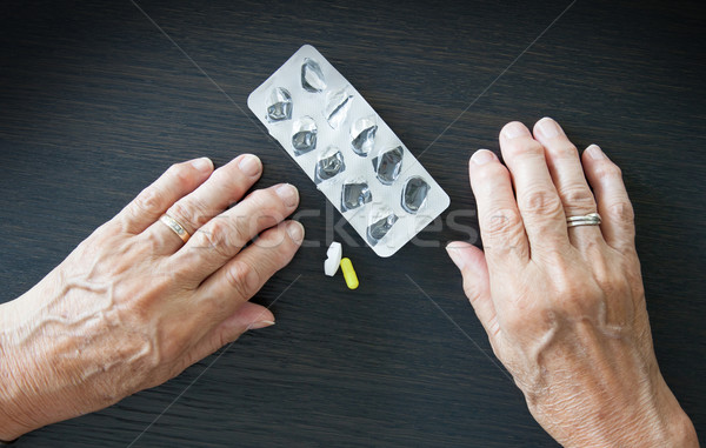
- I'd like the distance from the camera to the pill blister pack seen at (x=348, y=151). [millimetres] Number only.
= 283
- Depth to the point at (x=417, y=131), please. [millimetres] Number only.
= 284
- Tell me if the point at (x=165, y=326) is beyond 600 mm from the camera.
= No
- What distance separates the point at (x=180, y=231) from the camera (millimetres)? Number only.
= 268
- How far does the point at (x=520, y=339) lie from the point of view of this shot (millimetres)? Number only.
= 253
